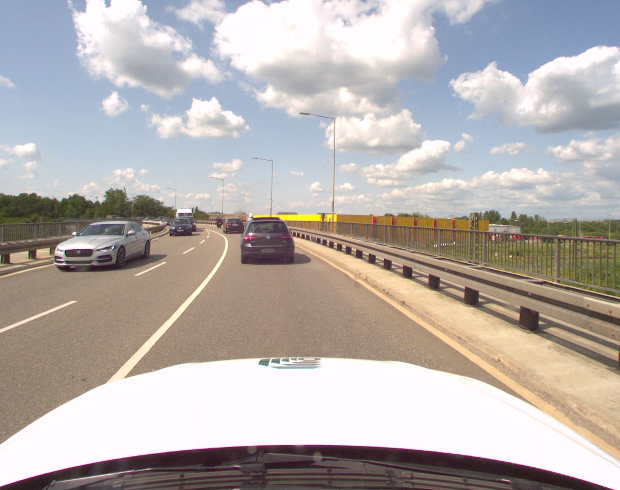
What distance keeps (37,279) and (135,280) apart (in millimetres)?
2668

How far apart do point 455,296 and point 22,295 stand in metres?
8.37

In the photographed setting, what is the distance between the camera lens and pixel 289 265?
11.7 metres

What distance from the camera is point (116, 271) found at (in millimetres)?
10546

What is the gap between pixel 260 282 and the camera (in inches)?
340

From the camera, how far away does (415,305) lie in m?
6.38

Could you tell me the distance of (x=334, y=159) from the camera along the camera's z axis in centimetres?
2743

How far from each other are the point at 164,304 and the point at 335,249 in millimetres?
9657

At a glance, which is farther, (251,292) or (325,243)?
(325,243)

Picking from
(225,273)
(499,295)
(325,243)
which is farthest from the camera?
(325,243)

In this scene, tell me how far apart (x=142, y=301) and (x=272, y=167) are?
138 ft

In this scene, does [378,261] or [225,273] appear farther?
[378,261]

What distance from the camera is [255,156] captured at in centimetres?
4639

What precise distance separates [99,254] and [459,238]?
10699 mm

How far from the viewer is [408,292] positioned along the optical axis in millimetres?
7196

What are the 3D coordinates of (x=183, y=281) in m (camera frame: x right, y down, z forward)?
(-2.98, 0.82, 8.84)

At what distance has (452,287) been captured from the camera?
7707 mm

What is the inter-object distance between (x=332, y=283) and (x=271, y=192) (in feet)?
131

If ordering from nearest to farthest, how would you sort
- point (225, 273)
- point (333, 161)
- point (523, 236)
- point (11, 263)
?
point (523, 236) < point (225, 273) < point (11, 263) < point (333, 161)

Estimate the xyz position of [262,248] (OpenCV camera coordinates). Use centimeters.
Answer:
(-144, 9, 1133)

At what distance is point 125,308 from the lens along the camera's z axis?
20.7 ft

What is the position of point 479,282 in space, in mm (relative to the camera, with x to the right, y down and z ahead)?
(2331, 489, 5520)

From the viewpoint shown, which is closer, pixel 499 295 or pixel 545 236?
pixel 499 295
